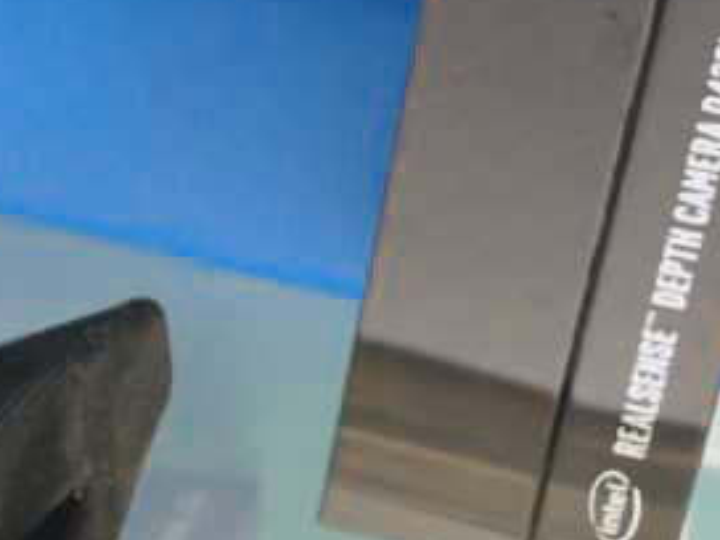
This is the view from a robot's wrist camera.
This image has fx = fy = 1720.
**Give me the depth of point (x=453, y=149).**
It's 232 mm away.

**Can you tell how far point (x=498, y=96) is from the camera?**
228 mm, roughly.

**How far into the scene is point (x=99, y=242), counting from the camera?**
It's 347 mm away.

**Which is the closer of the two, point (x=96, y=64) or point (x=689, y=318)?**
That's point (x=689, y=318).

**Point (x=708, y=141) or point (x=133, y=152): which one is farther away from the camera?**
I'd go with point (x=133, y=152).

